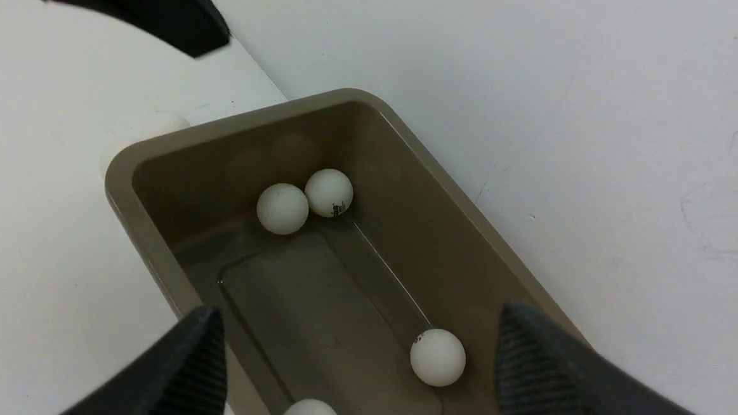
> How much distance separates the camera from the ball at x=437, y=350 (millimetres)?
approximately 410 millimetres
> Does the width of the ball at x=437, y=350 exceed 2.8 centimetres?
yes
